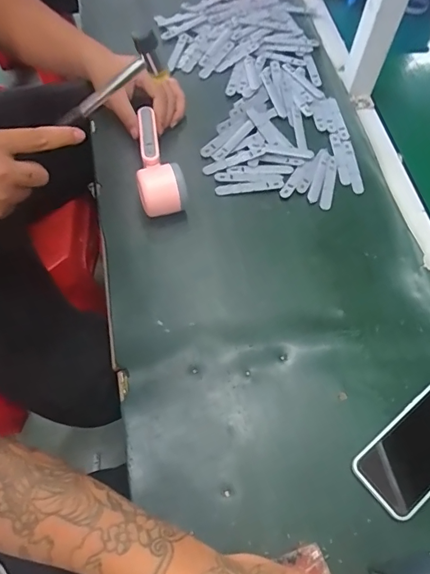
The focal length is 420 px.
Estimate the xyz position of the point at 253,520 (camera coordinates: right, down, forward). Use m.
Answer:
(0.038, 0.230, 0.390)

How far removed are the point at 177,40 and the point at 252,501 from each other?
70.9cm

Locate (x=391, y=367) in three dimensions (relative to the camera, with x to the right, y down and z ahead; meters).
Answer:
(0.208, 0.095, 0.472)

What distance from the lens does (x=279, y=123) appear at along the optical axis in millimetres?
653

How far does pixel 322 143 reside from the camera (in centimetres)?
63.6

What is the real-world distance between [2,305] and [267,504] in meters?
0.447

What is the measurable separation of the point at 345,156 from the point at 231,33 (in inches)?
11.79

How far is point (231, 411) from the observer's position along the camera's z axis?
0.449 meters

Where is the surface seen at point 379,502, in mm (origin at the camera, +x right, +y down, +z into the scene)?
(167, 219, 397)

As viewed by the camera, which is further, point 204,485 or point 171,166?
point 171,166

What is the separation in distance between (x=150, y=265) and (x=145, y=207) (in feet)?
0.237

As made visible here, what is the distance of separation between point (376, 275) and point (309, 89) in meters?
0.345

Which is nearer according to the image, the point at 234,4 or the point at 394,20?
the point at 394,20

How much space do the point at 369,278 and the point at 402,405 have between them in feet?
0.547

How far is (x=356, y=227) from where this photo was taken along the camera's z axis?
0.564 metres

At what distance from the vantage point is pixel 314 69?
71.7cm

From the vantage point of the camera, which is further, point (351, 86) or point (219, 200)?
point (351, 86)

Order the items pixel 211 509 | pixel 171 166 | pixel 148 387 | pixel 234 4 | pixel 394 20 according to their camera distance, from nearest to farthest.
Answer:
pixel 211 509
pixel 148 387
pixel 171 166
pixel 394 20
pixel 234 4

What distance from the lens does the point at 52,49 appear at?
640mm

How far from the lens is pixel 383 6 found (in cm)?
58.1

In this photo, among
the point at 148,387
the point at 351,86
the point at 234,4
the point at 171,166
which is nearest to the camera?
the point at 148,387

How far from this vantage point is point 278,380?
0.466m

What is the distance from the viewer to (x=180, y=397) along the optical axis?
45.1cm
